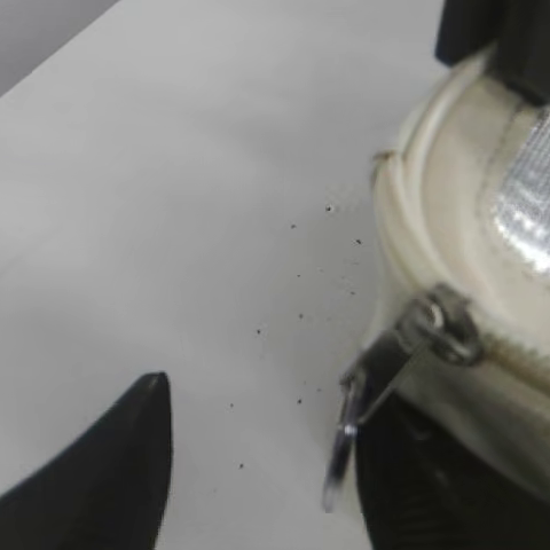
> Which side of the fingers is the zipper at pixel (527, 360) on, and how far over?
Right: 0.035 m
